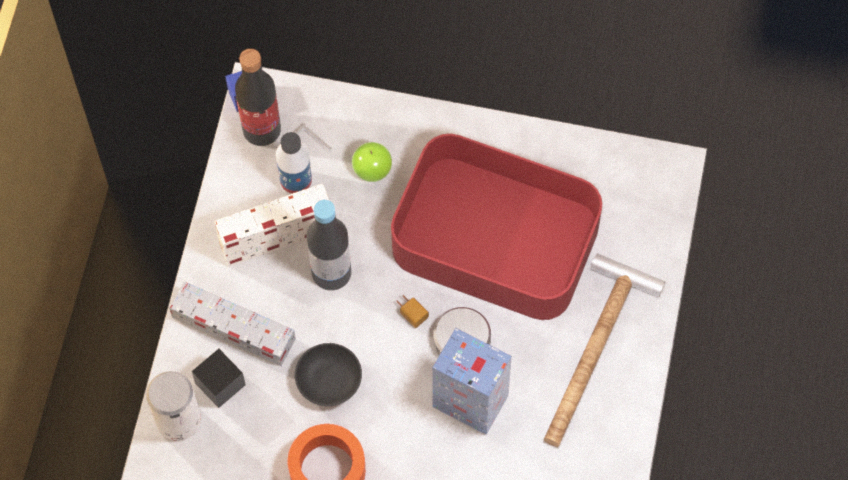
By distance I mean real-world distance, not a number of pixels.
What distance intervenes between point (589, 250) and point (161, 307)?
3.214 ft

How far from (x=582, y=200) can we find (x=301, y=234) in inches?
16.81

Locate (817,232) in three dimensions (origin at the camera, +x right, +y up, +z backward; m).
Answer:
(0.712, 0.014, -4.040)

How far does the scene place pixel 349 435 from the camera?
319.8 cm

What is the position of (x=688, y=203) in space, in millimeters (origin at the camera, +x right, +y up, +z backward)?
(402, 55, -3392)

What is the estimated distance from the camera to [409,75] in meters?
4.17

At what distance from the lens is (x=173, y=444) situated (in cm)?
324.5

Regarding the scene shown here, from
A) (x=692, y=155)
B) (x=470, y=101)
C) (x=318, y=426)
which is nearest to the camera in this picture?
(x=318, y=426)

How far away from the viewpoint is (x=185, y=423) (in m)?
3.19

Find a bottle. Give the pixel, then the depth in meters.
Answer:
(257, 101), 3.304 meters

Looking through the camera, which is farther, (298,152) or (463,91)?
(463,91)

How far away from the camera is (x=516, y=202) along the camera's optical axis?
339.1cm

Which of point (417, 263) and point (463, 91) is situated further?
point (463, 91)

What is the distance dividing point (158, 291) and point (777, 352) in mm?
1107

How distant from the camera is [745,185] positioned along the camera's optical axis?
407.8 centimetres

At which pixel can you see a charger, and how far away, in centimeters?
[413, 312], 329.7 centimeters

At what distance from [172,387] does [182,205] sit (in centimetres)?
96.2

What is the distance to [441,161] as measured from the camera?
3.42 metres

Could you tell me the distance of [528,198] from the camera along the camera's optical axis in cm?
339.4
